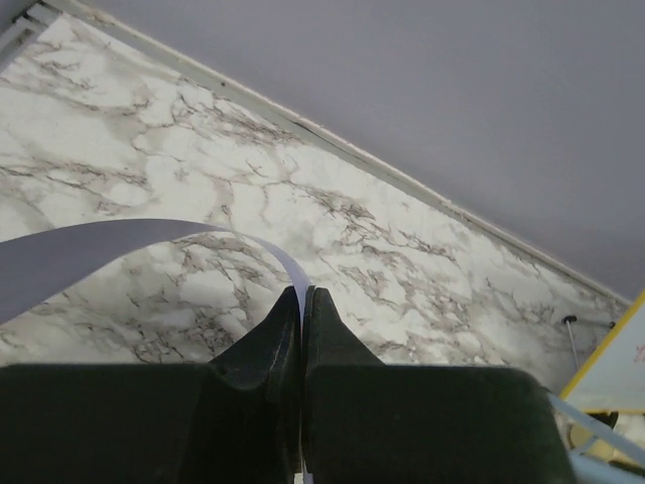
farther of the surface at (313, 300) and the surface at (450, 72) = the surface at (450, 72)
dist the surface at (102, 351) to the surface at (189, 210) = 16.2 cm
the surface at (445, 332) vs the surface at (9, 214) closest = the surface at (9, 214)
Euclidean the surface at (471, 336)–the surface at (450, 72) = 33.7 cm
